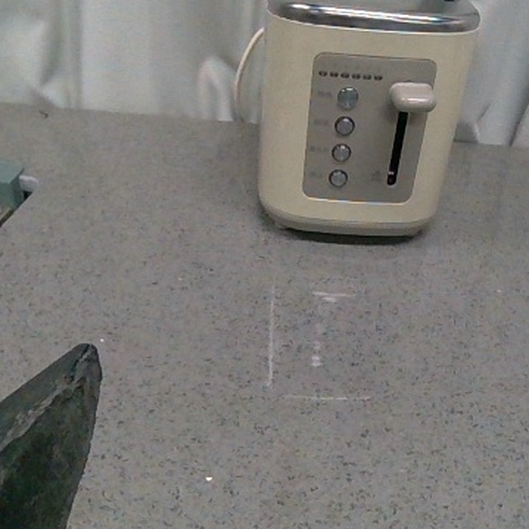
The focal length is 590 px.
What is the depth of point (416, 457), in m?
0.318
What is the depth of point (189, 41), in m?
0.675
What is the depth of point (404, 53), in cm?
40.2
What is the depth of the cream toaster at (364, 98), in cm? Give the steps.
Actual size ≈ 14.5 cm
Edge pixels: (262, 91), (459, 106)
Size in pixels = sqrt((459 - 262)^2 + (106 - 91)^2) = 198 px
Depth = focal length * actual size / size in pixels = 590 * 14.5 / 198 = 43.2 cm
